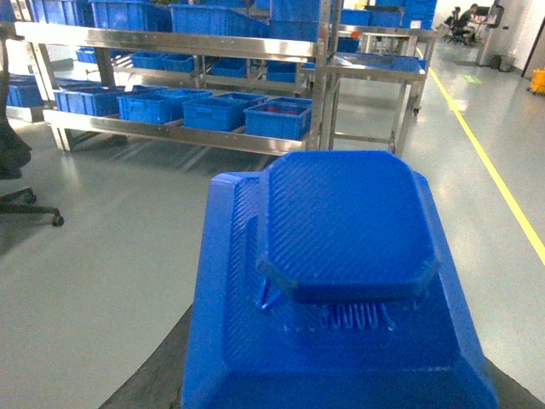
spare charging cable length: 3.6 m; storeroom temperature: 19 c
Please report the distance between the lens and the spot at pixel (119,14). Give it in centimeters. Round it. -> 193
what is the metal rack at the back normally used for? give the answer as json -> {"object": "metal rack", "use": "storing things on shelves"}
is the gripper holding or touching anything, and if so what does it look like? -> i can't tell for sure, since a smooth blue rounded block shape sits over a blue bin and no gripper fingers are clearly visible.
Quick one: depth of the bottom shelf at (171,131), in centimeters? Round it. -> 221
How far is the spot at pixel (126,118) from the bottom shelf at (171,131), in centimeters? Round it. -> 33
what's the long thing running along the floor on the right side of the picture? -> it's a yellow line marked on the floor.
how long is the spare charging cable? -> 3.6 m
